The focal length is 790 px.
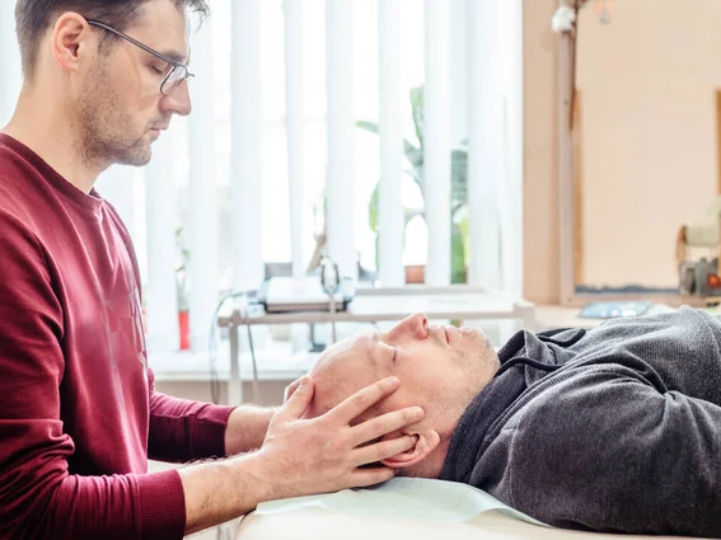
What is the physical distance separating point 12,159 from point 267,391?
1.45 m

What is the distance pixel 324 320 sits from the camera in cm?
196

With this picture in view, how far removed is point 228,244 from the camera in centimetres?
259

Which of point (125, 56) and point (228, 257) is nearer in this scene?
point (125, 56)

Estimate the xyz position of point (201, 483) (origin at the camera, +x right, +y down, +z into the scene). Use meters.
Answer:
(-0.20, 0.27, 1.01)

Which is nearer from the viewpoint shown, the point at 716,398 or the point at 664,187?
the point at 716,398

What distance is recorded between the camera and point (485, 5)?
2.49 metres

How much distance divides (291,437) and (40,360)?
0.33 metres

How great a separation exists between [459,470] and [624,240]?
1.59 m

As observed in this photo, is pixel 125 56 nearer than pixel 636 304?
Yes

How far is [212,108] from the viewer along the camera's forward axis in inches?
98.9

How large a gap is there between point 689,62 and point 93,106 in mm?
1881

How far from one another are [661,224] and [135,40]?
5.80 feet

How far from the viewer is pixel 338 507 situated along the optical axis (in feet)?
3.18

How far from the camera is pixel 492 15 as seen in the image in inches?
98.4

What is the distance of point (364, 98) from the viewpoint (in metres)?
2.54

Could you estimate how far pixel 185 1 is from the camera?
132 centimetres

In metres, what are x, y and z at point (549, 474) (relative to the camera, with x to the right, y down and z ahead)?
(0.22, 0.23, 0.90)

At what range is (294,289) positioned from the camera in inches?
84.1

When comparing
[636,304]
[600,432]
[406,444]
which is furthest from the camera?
[636,304]

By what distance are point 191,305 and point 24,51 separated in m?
1.37

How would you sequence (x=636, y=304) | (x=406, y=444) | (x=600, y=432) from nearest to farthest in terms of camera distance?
(x=600, y=432)
(x=406, y=444)
(x=636, y=304)

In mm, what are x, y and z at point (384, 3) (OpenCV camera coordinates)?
(75, -830, 2464)
